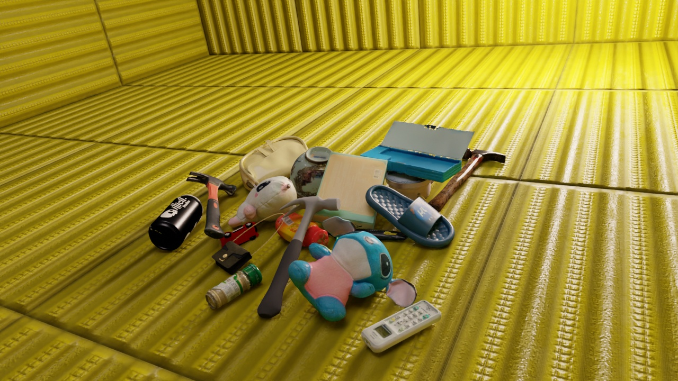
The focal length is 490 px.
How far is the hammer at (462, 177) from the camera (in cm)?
122.3
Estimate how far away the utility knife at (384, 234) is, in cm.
105.1
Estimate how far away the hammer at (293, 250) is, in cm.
96.7
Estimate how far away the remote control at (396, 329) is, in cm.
78.5
